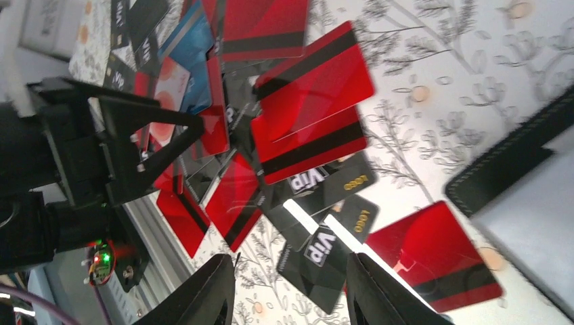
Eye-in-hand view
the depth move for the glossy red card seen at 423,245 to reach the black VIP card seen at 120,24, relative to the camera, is farther
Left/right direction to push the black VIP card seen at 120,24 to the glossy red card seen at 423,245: right.
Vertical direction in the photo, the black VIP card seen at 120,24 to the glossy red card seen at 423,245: down.
